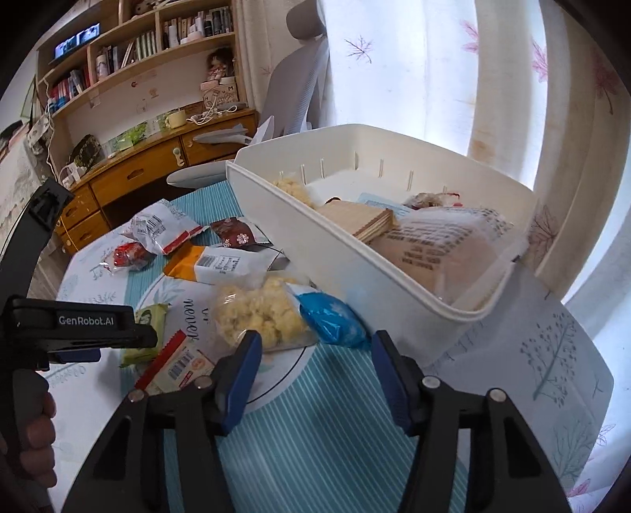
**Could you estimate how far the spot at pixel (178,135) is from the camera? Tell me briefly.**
Close to 30.6 inches.

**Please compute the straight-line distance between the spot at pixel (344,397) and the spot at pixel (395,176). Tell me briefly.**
approx 13.3 inches

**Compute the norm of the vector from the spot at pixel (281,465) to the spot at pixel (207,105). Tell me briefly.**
Best guess: 60.1 inches.

